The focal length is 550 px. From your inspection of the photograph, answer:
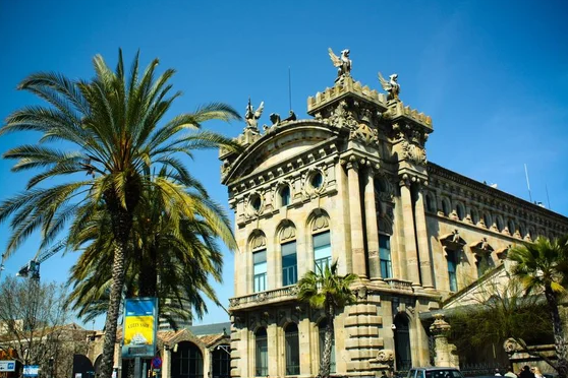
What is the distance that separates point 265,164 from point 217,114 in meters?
19.0

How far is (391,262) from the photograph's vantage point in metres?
34.8

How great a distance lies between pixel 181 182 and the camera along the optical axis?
2146 cm

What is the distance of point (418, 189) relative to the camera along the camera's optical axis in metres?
36.9

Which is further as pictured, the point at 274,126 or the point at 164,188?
the point at 274,126

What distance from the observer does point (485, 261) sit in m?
42.2

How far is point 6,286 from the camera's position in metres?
48.0

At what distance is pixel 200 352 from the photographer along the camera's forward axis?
2269 inches

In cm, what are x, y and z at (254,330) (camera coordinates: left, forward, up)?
(194, 3708, -948)

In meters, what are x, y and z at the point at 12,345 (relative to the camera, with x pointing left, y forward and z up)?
(26.52, 54.16, -15.38)

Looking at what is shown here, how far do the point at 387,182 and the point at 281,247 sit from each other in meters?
8.28

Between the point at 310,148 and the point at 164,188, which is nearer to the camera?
the point at 164,188

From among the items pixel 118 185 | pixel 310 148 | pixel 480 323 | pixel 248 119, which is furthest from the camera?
pixel 248 119

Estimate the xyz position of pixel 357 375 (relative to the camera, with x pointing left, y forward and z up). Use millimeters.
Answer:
(-3902, 29395, -9873)

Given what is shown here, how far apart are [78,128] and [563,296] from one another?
21.0 meters

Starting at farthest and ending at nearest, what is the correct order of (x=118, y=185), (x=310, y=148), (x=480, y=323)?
(x=310, y=148) → (x=480, y=323) → (x=118, y=185)

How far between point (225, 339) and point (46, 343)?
60.7ft

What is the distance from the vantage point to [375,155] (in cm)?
3492

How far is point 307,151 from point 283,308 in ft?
33.1

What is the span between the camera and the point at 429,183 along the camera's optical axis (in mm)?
39994

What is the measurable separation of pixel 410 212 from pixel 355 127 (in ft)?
22.3

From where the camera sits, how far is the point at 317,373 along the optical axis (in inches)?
1273
